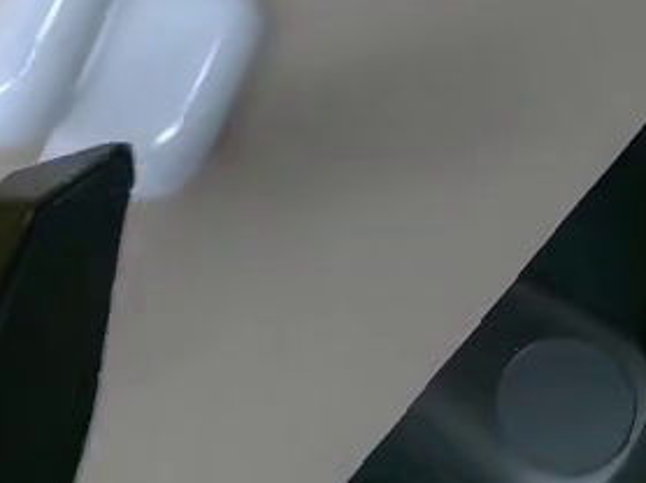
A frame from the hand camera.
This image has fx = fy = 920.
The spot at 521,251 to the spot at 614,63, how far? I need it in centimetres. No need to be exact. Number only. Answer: 5
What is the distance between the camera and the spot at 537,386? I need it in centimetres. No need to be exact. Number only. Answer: 37
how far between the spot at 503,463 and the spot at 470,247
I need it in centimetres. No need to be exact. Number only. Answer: 19
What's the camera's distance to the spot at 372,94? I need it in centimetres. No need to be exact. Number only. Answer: 19
